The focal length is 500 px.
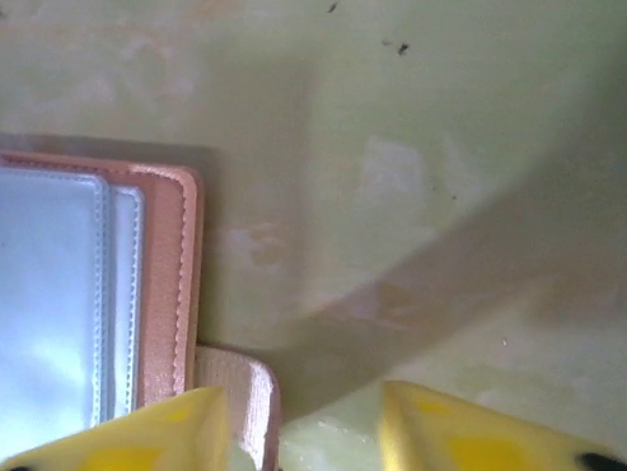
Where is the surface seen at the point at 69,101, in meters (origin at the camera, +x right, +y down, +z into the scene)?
(-0.062, -0.034, 0.121)

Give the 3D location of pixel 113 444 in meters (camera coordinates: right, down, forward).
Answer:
(-0.029, 0.030, 0.072)

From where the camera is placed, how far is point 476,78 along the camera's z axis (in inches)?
3.61

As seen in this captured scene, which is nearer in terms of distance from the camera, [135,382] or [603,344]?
[603,344]

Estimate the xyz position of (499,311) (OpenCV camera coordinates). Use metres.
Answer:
(0.035, 0.014, 0.096)

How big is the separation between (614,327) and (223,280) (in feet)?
0.256

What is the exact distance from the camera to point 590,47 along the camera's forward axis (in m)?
0.085

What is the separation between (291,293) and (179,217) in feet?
0.102

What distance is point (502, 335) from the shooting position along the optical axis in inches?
3.78

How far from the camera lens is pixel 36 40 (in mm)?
122

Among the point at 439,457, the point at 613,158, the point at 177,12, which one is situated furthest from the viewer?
the point at 177,12

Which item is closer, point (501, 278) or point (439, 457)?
point (439, 457)

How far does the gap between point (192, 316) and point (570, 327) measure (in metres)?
0.077

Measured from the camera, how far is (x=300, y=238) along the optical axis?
0.350 feet

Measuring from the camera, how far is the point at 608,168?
0.087 meters

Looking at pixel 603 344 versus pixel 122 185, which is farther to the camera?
pixel 122 185

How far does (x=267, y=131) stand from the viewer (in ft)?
0.347

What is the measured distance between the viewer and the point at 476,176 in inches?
3.70

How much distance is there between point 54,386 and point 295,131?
0.085 meters

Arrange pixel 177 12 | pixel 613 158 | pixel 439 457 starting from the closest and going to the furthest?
pixel 439 457 → pixel 613 158 → pixel 177 12

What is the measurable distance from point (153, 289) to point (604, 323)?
0.093 metres

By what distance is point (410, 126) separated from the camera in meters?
0.097

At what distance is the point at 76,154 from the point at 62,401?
0.200ft
